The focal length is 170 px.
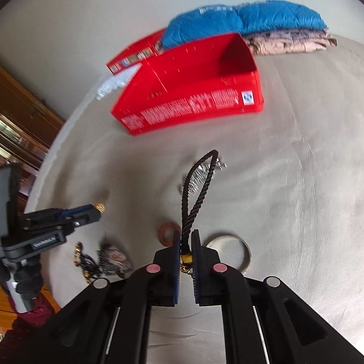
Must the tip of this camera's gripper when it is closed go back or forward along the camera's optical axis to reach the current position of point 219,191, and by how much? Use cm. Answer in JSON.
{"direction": "forward", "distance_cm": 6.6}

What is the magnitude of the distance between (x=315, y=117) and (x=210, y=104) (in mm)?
156

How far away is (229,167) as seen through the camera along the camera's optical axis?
20.2cm

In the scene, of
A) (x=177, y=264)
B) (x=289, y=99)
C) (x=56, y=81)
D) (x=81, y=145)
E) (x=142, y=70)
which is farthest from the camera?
(x=56, y=81)

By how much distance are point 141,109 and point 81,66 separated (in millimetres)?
990

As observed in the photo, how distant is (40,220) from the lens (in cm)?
17.9

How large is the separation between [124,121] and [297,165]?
27.5 cm

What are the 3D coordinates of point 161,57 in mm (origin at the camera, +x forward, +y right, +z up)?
(353, -53, 317)

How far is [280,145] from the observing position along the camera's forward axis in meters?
0.185

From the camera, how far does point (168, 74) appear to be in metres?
0.394

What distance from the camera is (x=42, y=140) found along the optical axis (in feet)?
5.113

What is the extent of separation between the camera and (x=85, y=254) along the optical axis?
241 millimetres

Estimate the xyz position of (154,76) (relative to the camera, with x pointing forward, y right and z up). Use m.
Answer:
(0.395, -0.075, 0.284)

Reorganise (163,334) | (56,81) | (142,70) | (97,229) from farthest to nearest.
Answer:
(56,81), (142,70), (97,229), (163,334)

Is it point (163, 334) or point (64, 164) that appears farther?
point (64, 164)

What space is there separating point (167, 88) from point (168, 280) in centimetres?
39.5

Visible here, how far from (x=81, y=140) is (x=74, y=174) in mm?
132

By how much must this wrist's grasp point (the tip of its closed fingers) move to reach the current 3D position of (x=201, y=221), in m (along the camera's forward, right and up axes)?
(0.059, 0.019, 0.000)

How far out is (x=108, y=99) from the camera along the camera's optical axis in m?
0.506

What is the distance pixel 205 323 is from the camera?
5.15 inches

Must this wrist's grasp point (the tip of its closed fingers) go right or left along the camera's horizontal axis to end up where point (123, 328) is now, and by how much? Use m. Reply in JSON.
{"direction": "left", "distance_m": 0.022}

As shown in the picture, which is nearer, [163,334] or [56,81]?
[163,334]

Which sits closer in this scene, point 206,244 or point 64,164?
point 206,244

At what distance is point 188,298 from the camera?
0.498 ft

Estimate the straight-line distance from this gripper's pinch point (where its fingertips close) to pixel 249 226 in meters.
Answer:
0.074

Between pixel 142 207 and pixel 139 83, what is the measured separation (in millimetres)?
294

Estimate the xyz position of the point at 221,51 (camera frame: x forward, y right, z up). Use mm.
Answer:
(317, 91, 314)
